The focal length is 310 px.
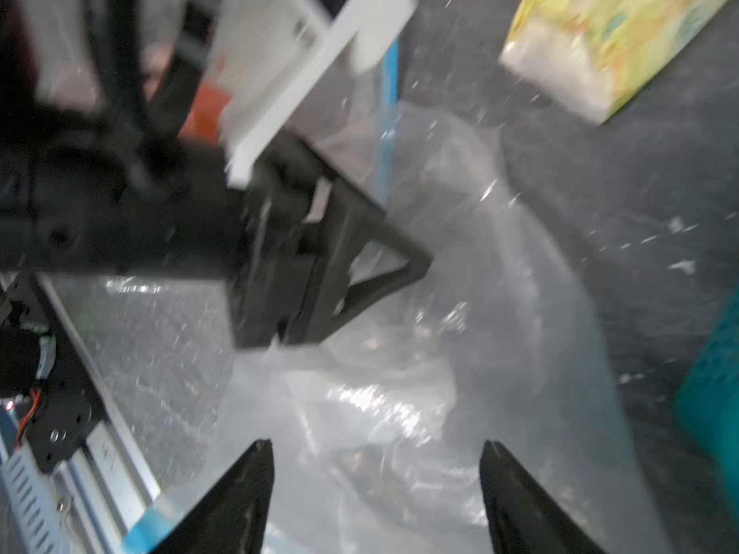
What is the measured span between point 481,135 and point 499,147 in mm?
17

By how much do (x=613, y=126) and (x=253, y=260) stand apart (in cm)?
24.4

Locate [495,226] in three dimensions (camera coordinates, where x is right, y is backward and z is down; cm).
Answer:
(8.9, -21.5, -3.3)

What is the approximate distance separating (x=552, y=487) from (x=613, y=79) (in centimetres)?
23.2

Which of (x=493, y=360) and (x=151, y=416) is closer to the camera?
(x=493, y=360)

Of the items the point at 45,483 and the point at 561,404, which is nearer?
the point at 561,404

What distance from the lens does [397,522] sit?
0.636 ft

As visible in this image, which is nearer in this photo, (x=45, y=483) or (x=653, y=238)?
(x=653, y=238)

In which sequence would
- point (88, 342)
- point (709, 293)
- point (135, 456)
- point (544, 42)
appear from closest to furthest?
1. point (709, 293)
2. point (544, 42)
3. point (135, 456)
4. point (88, 342)

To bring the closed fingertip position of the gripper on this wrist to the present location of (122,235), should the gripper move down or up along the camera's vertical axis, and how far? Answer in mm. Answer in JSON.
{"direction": "up", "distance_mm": 63}

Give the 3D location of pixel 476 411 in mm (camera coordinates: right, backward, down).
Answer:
(69, -194, 80)

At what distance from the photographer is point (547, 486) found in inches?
6.87

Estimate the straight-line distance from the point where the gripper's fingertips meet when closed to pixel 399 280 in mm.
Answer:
85

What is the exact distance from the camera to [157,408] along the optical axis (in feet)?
0.88

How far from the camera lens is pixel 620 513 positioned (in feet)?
0.53

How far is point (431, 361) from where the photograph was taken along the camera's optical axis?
209mm

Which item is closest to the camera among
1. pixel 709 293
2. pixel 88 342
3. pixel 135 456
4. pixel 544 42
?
pixel 709 293

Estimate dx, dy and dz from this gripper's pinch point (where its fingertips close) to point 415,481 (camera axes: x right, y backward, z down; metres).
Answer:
(0.025, -0.100, 0.070)

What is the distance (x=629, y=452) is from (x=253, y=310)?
0.689ft

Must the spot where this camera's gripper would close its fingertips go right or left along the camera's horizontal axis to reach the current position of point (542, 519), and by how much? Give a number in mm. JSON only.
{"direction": "right", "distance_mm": 30}

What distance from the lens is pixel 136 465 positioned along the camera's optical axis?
263mm

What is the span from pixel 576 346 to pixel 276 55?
20.7 cm

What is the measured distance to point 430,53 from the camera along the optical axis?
262 mm

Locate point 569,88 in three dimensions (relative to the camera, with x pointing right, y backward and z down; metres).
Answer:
(0.132, -0.198, -0.116)

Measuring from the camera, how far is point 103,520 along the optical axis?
0.26 meters

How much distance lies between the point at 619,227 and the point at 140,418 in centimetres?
38.9

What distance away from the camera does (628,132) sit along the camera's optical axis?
0.659 feet
